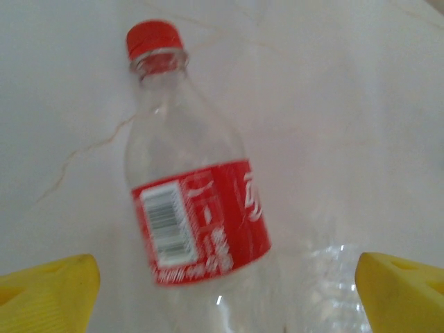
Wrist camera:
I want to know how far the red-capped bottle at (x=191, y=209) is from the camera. around 112 millimetres
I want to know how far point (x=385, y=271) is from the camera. around 78 millimetres
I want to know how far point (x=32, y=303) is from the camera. around 64 millimetres
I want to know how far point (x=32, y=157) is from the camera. around 154 millimetres
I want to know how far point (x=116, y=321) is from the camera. around 153 millimetres
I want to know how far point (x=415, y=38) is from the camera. around 241 millimetres
